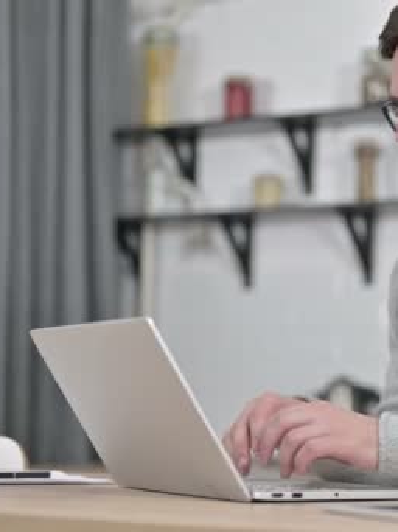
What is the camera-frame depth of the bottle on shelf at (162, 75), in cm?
375.8
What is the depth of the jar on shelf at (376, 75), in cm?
340.6
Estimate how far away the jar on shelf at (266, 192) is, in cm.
354.5
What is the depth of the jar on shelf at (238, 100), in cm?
362.3
